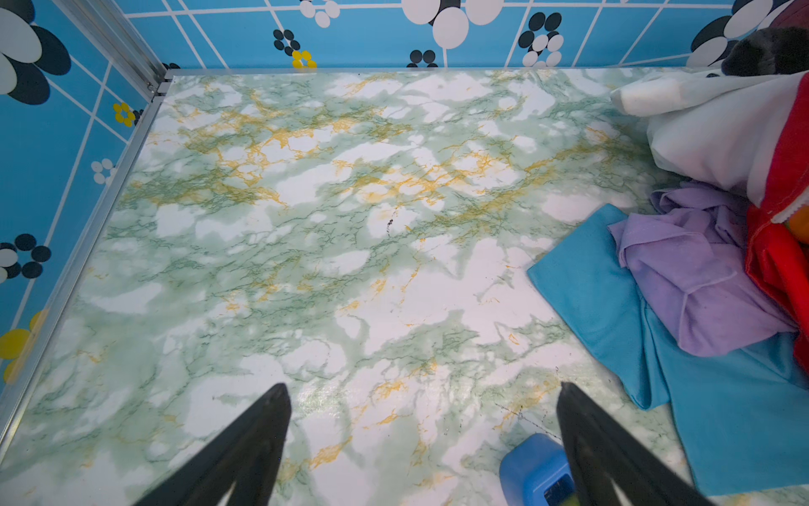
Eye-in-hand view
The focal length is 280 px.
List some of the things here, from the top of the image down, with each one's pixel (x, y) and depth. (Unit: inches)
1. purple cloth: [687, 261], 11.1 in
2. teal cloth: [741, 416], 10.2 in
3. blue plastic device: [537, 472], 8.1 in

